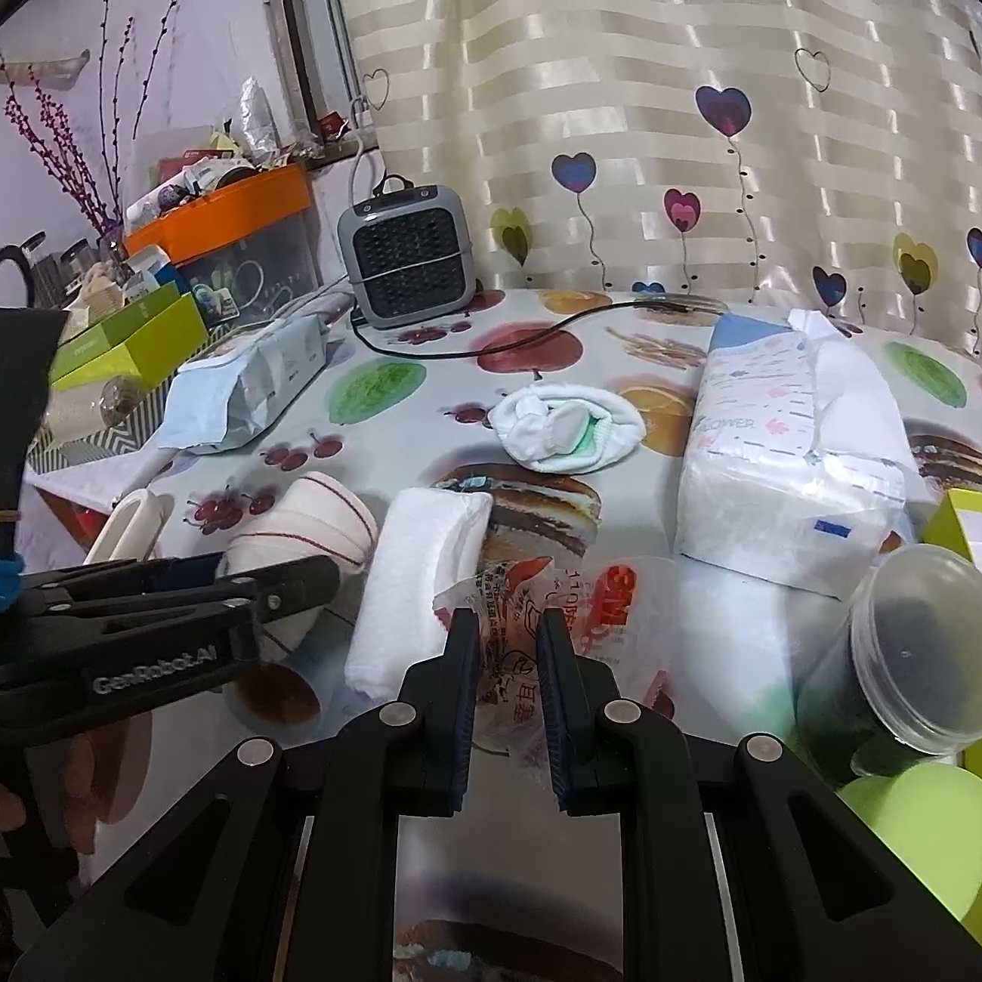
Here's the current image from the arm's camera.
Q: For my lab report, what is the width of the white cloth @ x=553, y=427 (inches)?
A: 1.7 inches
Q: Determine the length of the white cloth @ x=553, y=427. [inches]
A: 2.9 inches
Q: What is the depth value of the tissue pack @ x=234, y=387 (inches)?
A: 10.8 inches
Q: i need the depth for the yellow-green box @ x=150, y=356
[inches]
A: 15.8 inches
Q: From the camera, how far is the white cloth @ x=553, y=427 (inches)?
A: 8.2 inches
